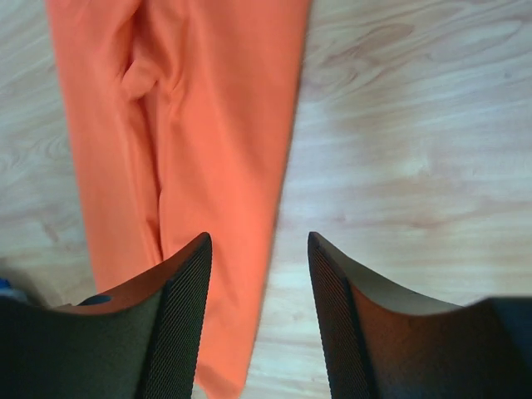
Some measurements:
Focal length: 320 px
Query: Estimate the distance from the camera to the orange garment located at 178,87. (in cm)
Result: It's about 24.2 cm away.
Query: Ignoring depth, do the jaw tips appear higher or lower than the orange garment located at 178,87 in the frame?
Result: In the frame, the jaw tips appear lower than the orange garment located at 178,87.
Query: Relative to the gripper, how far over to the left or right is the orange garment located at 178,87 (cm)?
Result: 6.3 cm to the left, roughly.
